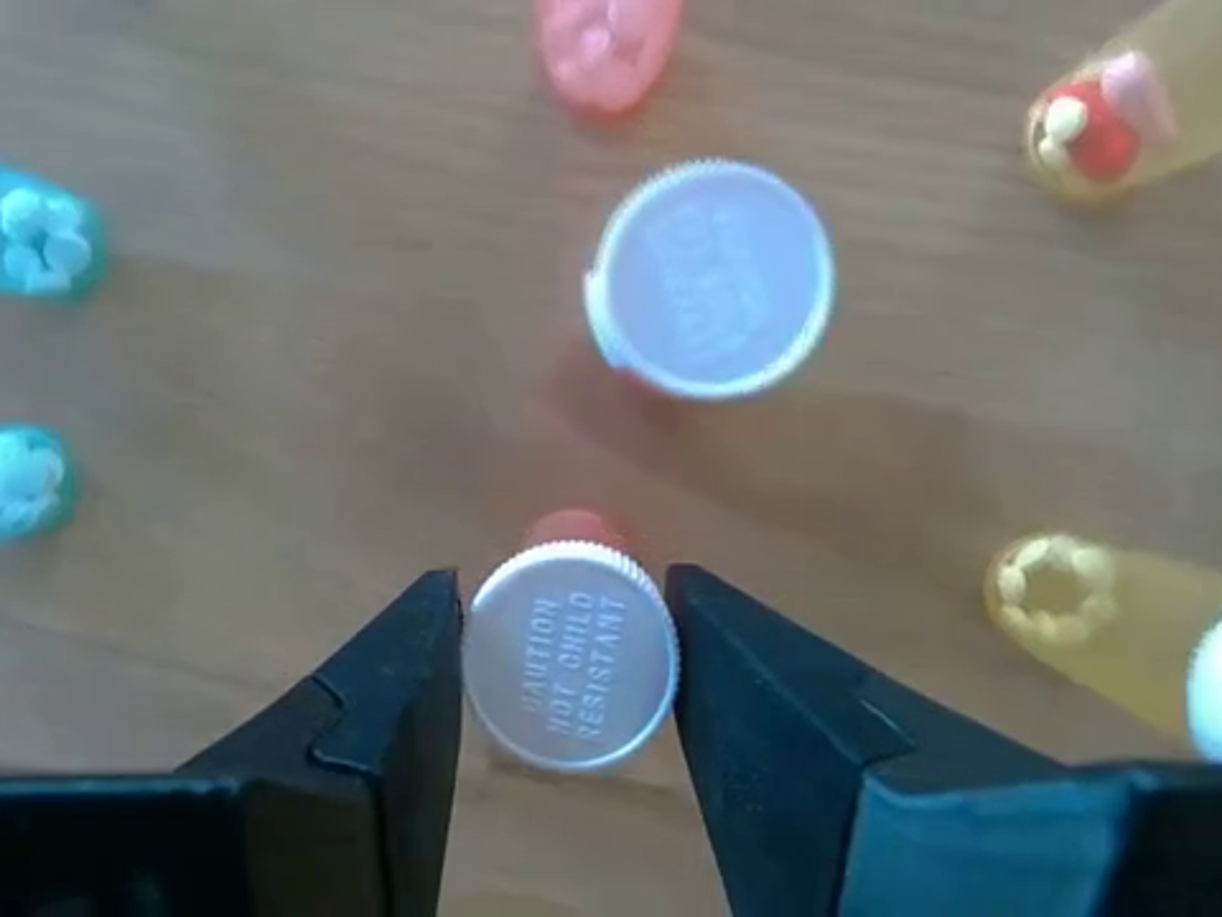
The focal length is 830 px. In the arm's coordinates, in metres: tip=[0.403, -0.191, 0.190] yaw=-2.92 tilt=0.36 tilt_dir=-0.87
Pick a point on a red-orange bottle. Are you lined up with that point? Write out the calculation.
Red-orange bottle: at (574, 668)
Where the gripper would land: (575, 599)
Error right in the image ≈ 0.001 m
Error up in the image ≈ -0.005 m
Image right, in the arm's axes = (cos(yaw), sin(yaw)) = (cos(-2.92), sin(-2.92)) = (-0.976, -0.220)
Image up, in the arm's axes = (-sin(yaw), cos(yaw)) = (0.220, -0.976)
Move = error right × image right + error up × image up = 0.001 × (-0.976, -0.220) + (-0.005) × (0.220, -0.976) = (-0.002, 0.005) m
Target = tip + move = (0.403, -0.191) + (-0.002, 0.005) = (0.401, -0.186) m
Length of the move = √((-0.002)² + 0.005²) = 0.005 m
Lined up (within 0.02 m)? 0.005 < 0.02, so yes
